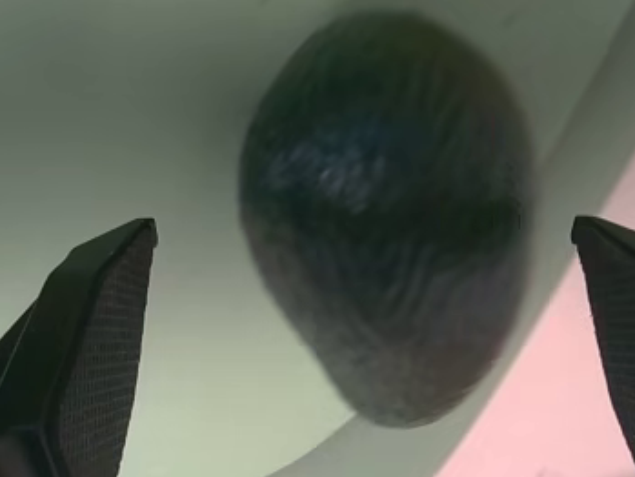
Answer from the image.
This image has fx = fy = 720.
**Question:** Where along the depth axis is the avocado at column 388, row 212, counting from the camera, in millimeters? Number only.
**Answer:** 126

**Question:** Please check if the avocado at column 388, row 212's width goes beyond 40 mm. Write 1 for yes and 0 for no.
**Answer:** 1

